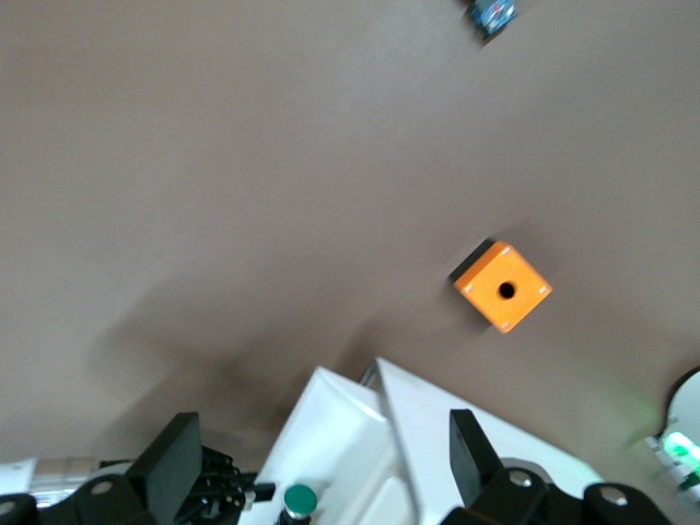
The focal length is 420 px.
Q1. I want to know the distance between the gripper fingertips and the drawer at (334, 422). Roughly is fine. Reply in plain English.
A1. It measures 348mm.

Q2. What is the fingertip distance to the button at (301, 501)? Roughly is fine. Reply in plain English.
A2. The fingertips are 402mm from the button at (301, 501).

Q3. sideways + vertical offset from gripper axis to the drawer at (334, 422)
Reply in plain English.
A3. You'd move 8mm to the left and 161mm down.

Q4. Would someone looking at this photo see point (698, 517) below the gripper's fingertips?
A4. Yes.

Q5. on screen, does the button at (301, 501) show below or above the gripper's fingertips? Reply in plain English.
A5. The button at (301, 501) appears below the gripper's fingertips in the frame.

